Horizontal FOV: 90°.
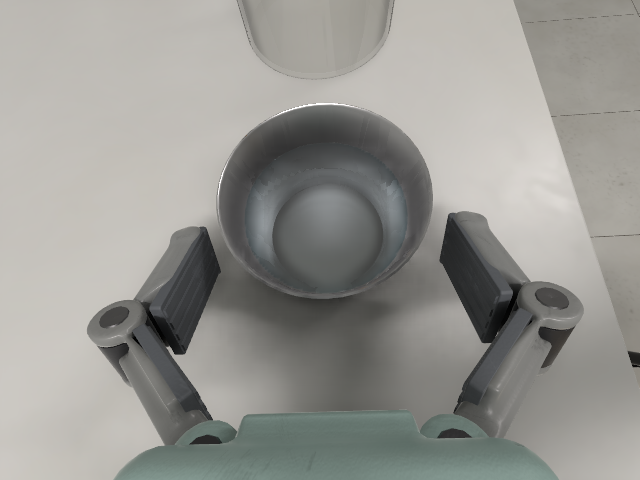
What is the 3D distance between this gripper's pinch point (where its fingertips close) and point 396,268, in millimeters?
37

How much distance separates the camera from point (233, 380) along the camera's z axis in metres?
0.156

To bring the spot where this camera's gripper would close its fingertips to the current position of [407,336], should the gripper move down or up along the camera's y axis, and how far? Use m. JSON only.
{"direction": "down", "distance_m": 0.046}

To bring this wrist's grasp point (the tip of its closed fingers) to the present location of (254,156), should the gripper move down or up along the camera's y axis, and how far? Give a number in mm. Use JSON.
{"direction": "up", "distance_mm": 37}

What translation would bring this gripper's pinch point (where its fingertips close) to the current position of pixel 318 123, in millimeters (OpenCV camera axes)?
(-4, -51, 3)

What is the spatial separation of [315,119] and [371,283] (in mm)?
75

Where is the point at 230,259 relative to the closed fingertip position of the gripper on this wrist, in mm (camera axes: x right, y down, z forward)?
(-52, 10, 40)

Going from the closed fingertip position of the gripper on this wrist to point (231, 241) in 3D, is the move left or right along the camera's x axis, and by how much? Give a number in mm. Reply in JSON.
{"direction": "left", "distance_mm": 35}

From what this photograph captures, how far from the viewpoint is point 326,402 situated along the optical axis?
151 millimetres

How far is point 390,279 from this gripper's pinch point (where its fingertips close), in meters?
0.050

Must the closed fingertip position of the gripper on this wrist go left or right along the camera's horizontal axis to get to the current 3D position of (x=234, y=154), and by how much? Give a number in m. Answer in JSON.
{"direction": "left", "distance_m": 0.037}

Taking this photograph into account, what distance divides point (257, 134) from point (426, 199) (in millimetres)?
72

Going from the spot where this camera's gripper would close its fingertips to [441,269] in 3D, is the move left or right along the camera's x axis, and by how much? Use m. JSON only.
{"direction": "right", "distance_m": 0.060}

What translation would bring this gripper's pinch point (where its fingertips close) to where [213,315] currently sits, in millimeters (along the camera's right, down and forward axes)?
(-58, 38, 30)

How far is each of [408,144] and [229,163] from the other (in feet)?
0.229

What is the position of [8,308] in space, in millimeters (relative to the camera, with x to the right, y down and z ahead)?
(-169, 37, 174)

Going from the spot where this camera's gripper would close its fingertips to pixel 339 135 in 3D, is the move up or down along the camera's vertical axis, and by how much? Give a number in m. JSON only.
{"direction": "up", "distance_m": 0.048}

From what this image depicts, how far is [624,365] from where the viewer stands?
0.486 feet

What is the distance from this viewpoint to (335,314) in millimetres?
163

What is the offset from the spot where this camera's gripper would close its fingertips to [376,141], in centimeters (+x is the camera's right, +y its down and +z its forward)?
(2.1, -4.3, 0.2)
